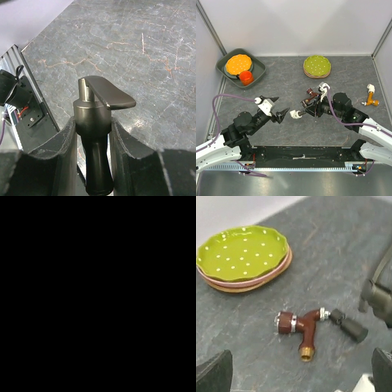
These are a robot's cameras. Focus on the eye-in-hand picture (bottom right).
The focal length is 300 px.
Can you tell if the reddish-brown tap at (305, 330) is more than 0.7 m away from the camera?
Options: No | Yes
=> No
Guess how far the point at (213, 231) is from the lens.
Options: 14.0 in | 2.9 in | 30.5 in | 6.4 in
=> 30.5 in
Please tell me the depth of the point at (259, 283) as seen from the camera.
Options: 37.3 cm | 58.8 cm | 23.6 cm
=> 58.8 cm
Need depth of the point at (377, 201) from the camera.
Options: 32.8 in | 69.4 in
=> 32.8 in
